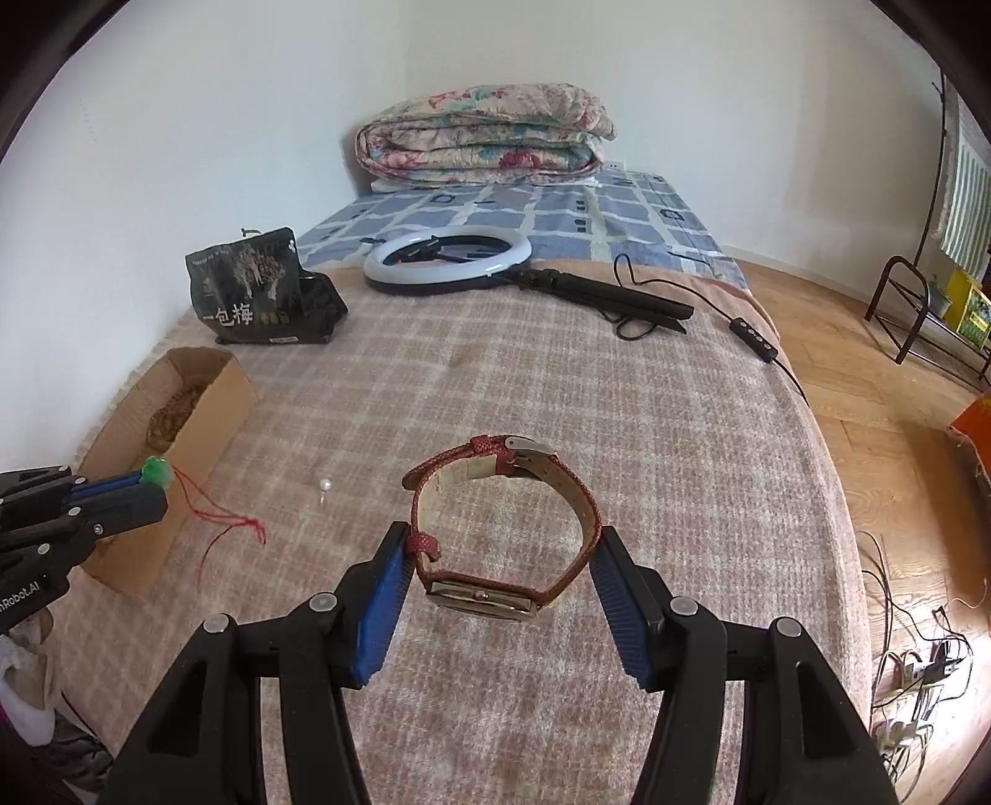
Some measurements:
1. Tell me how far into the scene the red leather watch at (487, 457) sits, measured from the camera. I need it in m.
Roughly 0.123 metres from the viewpoint.
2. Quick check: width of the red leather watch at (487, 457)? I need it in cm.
About 5.7 centimetres, judging by the image.
